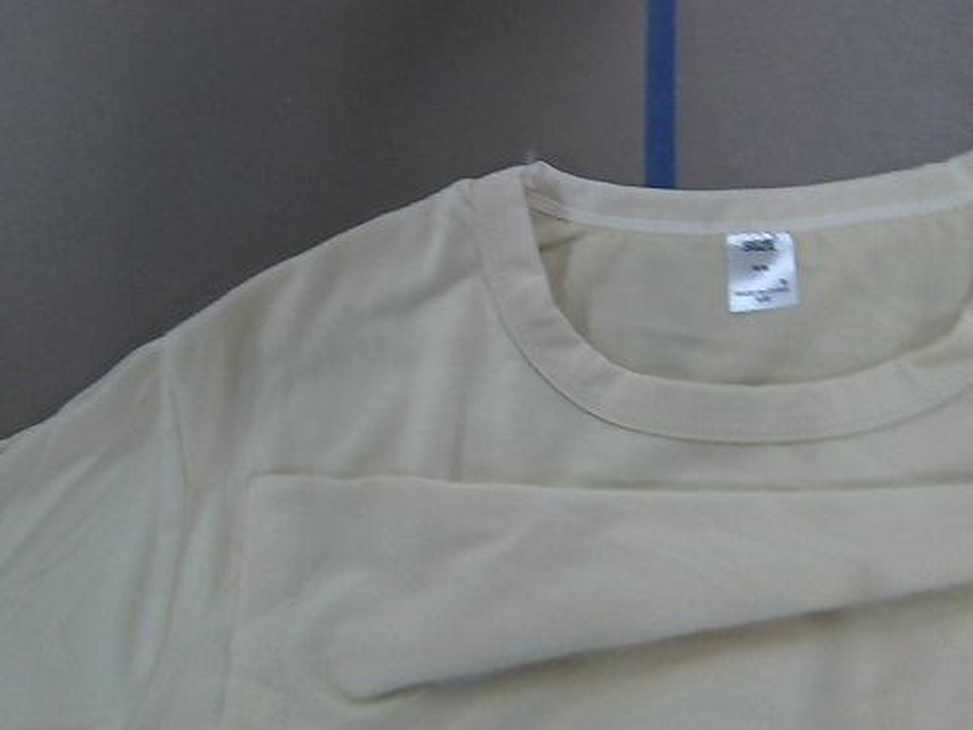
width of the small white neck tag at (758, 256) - 2.1 cm
